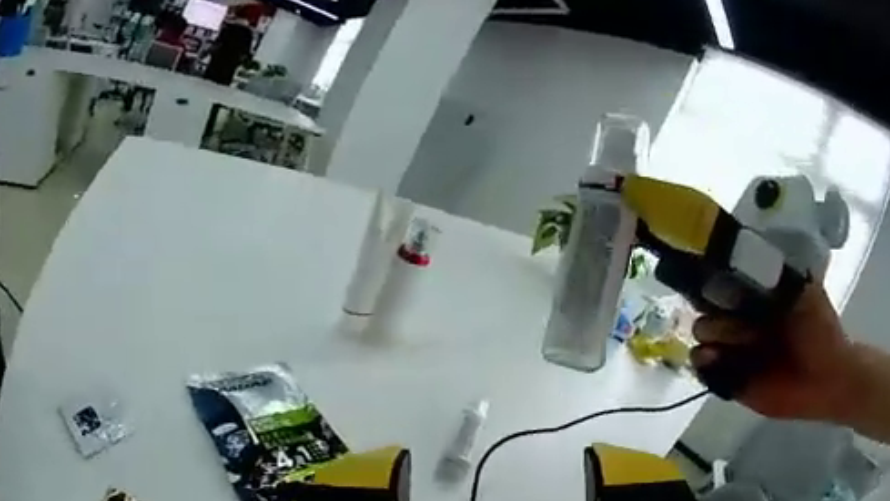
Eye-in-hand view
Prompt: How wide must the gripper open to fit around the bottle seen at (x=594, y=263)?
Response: My estimate is 2.8cm.

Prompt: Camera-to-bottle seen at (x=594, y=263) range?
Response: I'd say 16.6cm.

